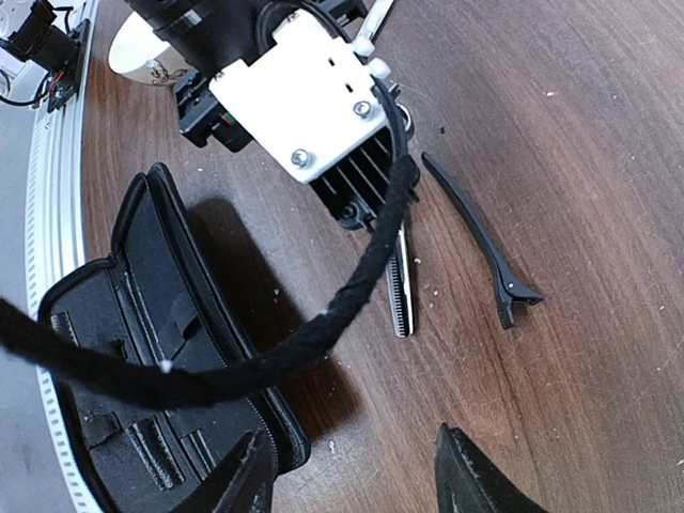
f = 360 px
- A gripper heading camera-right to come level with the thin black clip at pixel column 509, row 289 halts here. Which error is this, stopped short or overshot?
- stopped short
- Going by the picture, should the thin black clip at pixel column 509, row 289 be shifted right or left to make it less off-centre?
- left
